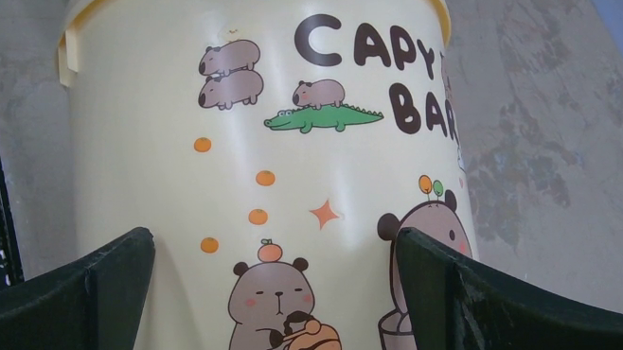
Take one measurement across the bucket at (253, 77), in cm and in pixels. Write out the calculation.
Actual span ≈ 17.7 cm
Opposite edges: (74, 186), (466, 186)
Span in the image = 466 − 74 = 392 px
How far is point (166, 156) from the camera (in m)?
0.15
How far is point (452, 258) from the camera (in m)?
0.11
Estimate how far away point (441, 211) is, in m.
0.17
